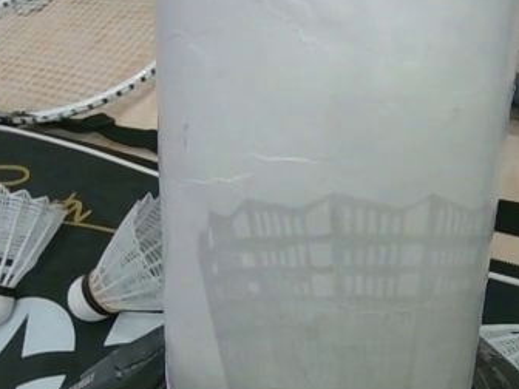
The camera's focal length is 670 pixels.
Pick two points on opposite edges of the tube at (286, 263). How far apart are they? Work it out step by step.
Actual size ≈ 4.6 cm
Edges: (164, 263), (487, 263)
Size in the image = 487 - 164 = 323 px
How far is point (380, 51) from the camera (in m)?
0.079
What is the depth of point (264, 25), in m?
0.079
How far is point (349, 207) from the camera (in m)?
0.083
